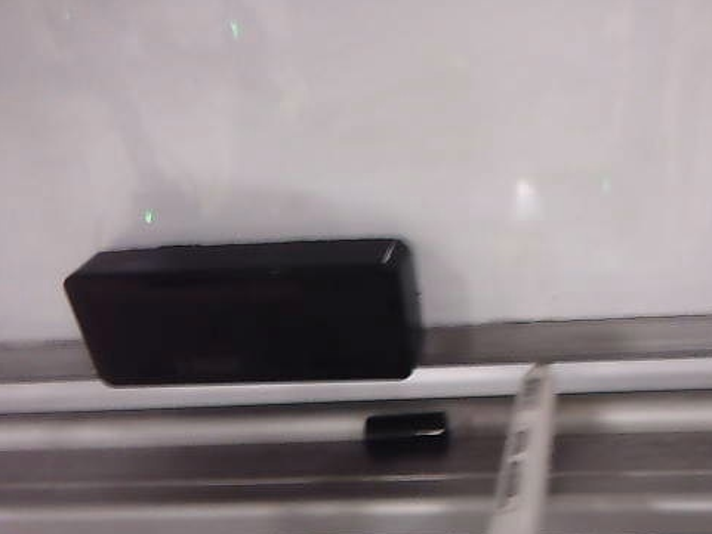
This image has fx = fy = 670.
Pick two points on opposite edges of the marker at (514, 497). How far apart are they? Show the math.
Real span ~ 1.4 cm
Endpoints: (496, 495), (544, 501)
Span in pixels = sqrt((544 - 496)**2 + (501 - 495)**2) = 48 px
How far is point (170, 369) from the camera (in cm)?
25.9
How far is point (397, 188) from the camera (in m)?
0.24
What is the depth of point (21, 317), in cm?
28.8
